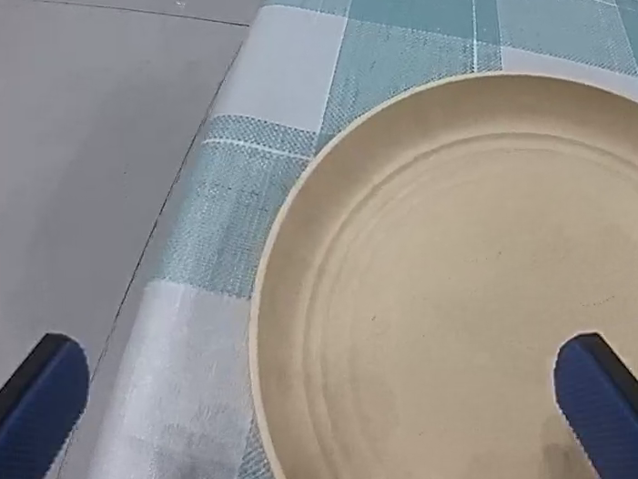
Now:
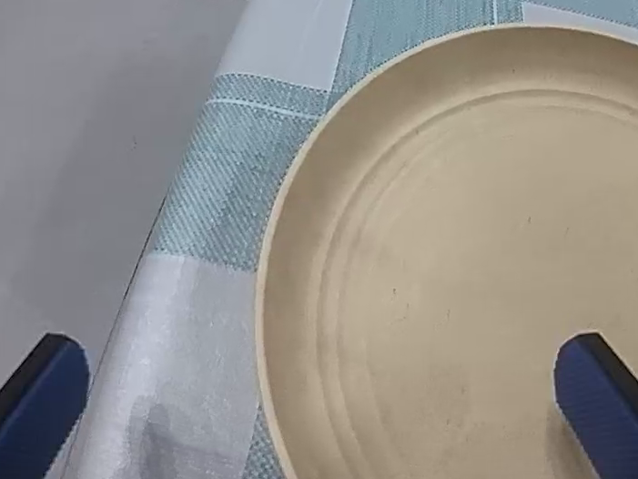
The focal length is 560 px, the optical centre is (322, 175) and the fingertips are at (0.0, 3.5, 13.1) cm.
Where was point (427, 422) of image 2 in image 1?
[409, 435]
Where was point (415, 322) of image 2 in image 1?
[396, 345]
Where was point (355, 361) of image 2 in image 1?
[341, 380]
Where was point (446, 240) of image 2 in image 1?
[425, 271]
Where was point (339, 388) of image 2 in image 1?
[326, 403]
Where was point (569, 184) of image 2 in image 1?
[540, 220]
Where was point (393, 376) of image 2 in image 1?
[377, 393]
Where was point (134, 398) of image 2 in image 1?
[136, 414]
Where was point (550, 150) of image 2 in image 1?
[523, 189]
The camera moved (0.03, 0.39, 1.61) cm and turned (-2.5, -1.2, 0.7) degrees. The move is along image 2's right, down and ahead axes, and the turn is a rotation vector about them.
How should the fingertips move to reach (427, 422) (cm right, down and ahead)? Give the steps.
In image 1: (409, 435)
Lens distortion: too large to triangulate
Depth by eye ≈ 12.9 cm
Right of the camera ≈ 2.6 cm
Down from the camera ≈ 6.2 cm
Offset = (right, down, depth) - fingertips = (2.6, 6.2, 12.9) - (0.0, 3.5, 13.1) = (2.6, 2.7, -0.2) cm
Would closing now pinch that exact spot? no
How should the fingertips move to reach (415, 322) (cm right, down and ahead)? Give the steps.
In image 1: (396, 345)
Lens distortion: small
Corrected for the turn = (396, 345) rotated by (2.5, 1.2, -0.7) degrees = (409, 318)
Shift in x = 409 - 415 = -6 px, too small to triangulate
Depth by eye ≈ 14.3 cm
Right of the camera ≈ 2.5 cm
Down from the camera ≈ 3.9 cm
Offset = (right, down, depth) - fingertips = (2.5, 3.9, 14.3) - (0.0, 3.5, 13.1) = (2.5, 0.4, 1.2) cm
Would closing now pinch that exact spot? maybe
